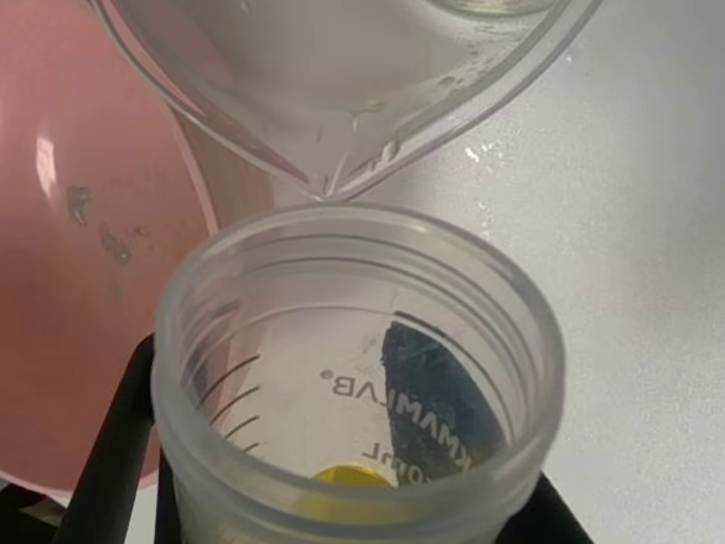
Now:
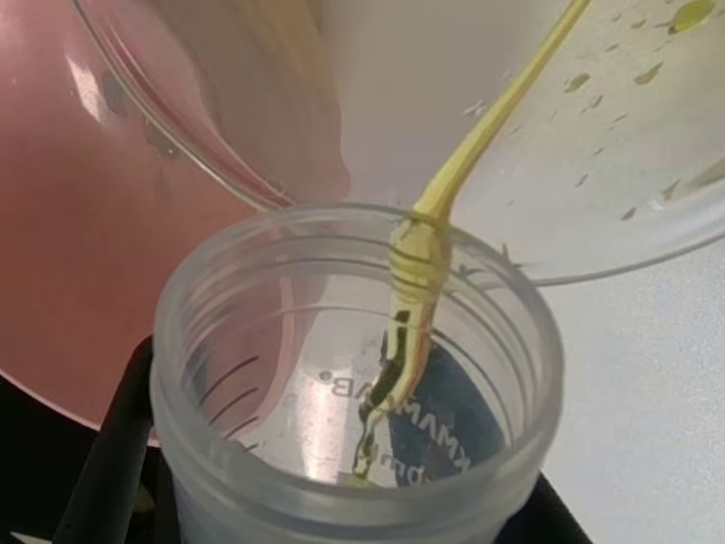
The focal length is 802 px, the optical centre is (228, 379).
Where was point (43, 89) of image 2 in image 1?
[14, 186]
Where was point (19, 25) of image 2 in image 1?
[1, 125]
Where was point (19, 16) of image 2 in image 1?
[2, 117]
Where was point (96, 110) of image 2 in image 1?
[55, 204]
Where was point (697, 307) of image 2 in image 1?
[586, 368]
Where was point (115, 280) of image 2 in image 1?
[67, 361]
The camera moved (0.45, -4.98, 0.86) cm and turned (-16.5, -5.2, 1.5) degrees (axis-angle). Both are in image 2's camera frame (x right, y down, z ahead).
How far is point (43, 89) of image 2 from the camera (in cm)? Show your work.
Same point in image 1: (14, 186)
Lens distortion: small
Corrected for the turn = (14, 186) rotated by (16.5, 5.2, -1.5) degrees = (61, -71)
Parallax in y = -71 - 89 = -160 px
Pixels from centre = -71 - 379 = -450 px
Depth = (focal length * move down - pixels from centre * move ahead) / parallax = (802 * (-4.98) - (-450) * 0.86) / (-160) = (-3993.96 - (-387)) / (-160) = -3606.96 / (-160) = 22.5 cm
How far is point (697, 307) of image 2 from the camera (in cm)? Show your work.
Same point in image 1: (586, 368)
Lens distortion: small
Corrected for the turn = (586, 368) rotated by (16.5, 5.2, -1.5) degrees = (695, 111)
Parallax in y = 111 - 307 = -196 px
Pixels from centre = 111 - 379 = -268 px
Depth = (focal length * move down - pixels from centre * move ahead) / parallax = (802 * (-4.98) - (-268) * 0.86) / (-196) = (-3993.96 - (-230.48)) / (-196) = -3763.48 / (-196) = 19.2 cm
